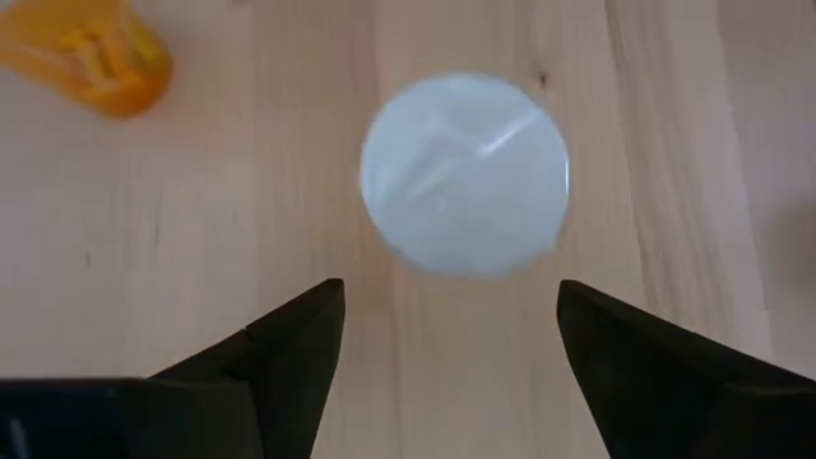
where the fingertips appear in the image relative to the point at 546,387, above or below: above
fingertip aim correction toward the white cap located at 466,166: 1 mm to the right, then 39 mm up
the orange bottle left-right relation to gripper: left
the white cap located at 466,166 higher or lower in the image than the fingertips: higher
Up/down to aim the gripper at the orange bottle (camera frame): up
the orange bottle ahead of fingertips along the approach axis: 42 mm
